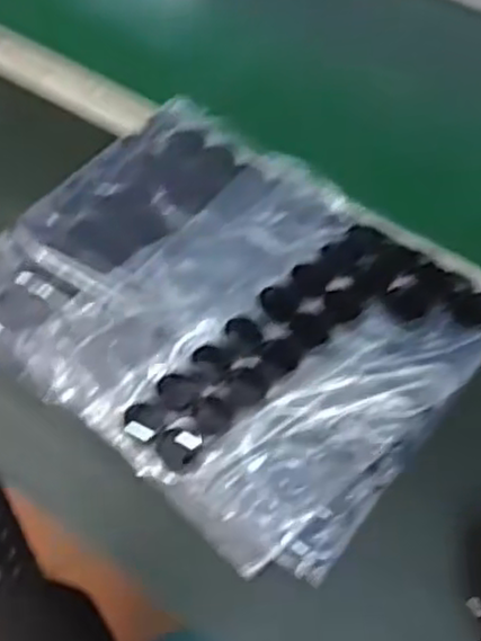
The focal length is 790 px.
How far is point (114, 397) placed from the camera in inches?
21.09

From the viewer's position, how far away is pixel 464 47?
112.2cm

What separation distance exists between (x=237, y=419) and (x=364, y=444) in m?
0.09

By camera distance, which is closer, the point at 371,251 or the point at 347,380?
the point at 347,380

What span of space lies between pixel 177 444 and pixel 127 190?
0.783ft

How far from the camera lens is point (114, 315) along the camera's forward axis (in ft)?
1.91

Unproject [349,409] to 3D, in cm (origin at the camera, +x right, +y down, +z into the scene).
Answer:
(7.3, 6.2, 53.8)

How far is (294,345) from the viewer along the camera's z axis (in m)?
0.55

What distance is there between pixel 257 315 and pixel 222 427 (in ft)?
0.29

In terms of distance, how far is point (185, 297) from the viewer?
0.59m

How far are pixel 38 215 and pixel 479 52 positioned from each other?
2.323 ft

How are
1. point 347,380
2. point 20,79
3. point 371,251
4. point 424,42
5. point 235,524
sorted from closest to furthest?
point 235,524 < point 347,380 < point 371,251 < point 20,79 < point 424,42

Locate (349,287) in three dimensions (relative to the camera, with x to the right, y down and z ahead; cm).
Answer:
(7.7, -2.1, 58.3)

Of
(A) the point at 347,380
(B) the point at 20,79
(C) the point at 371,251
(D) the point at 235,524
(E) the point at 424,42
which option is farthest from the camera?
(E) the point at 424,42

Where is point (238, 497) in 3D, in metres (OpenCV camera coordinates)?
(-0.002, 0.115, 0.498)

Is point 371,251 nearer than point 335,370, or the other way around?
point 335,370

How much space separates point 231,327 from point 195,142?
202 mm

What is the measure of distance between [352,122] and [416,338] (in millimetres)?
734

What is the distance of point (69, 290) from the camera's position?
0.59 metres

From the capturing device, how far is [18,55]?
787mm

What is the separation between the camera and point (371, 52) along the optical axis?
120.2 cm

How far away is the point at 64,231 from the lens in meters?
0.64
